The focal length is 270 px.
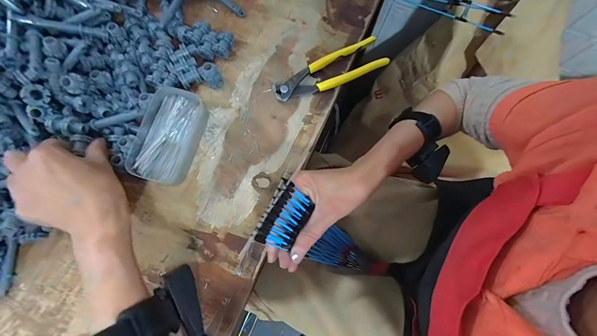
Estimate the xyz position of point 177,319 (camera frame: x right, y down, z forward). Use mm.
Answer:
(-114, 143, 255)

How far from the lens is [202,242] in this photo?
0.331 meters

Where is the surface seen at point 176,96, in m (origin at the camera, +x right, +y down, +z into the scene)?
(-0.161, -0.095, 0.355)

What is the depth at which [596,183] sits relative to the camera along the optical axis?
0.608 feet

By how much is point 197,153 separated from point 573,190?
14.94 inches

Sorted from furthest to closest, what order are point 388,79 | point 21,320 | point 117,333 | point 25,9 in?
point 388,79
point 25,9
point 21,320
point 117,333

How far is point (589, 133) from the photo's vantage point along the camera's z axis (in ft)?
0.653

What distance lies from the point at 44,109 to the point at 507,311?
0.500 meters

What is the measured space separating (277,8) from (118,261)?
0.397 metres

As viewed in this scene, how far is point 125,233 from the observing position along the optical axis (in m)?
0.246

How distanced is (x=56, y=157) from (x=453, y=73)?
788 mm

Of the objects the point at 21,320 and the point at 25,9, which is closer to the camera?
the point at 21,320

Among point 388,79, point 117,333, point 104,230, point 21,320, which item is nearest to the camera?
point 117,333

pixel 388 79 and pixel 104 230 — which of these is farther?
pixel 388 79

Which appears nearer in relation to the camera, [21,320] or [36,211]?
[36,211]

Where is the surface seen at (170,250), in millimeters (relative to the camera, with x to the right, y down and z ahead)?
(-156, 100, 327)

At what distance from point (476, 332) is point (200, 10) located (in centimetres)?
52.2

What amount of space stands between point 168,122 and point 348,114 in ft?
2.522

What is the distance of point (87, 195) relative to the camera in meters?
0.245

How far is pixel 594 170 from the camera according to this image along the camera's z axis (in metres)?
0.194

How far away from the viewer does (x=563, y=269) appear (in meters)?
0.172

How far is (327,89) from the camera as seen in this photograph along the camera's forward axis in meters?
0.374

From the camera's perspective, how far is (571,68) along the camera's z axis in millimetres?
701
